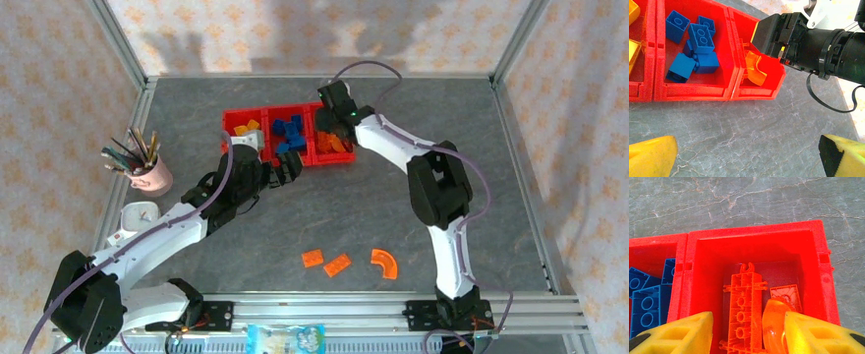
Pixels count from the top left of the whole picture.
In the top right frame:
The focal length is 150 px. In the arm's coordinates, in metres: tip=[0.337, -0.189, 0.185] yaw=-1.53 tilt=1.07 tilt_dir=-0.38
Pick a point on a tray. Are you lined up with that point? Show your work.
Tray: at (695, 91)
Where the gripper would land if lowered vertically: (680, 154)
Offset right in the image ≈ -0.004 m
Offset up in the image ≈ 0.088 m
Image right, in the arm's axes = (cos(yaw), sin(yaw)) = (cos(-1.53), sin(-1.53)) = (0.041, -0.999)
Image up, in the arm's axes = (-sin(yaw), cos(yaw)) = (0.999, 0.041)
Move = offset right × image right + offset up × image up = -0.004 × (0.041, -0.999) + 0.088 × (0.999, 0.041) = (0.088, 0.008) m
Goal = tip + move = (0.337, -0.189) + (0.088, 0.008) = (0.425, -0.181) m
Distance to move = √(0.088² + 0.008²) = 0.088 m
Lined up (within 0.02 m)? 0.088 ≥ 0.02, so no
